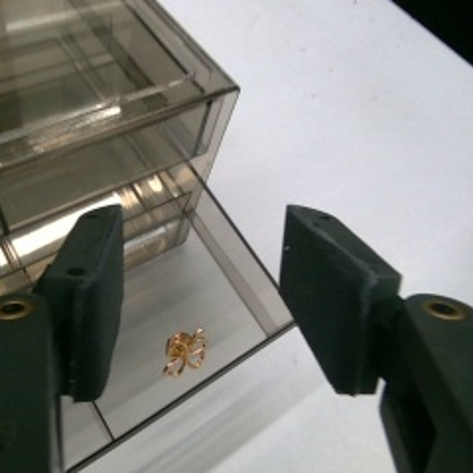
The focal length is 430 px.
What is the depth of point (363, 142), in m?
0.287
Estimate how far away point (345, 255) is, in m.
0.086
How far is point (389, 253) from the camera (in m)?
0.244
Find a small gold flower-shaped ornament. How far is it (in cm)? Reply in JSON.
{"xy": [186, 345], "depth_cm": 15.8}
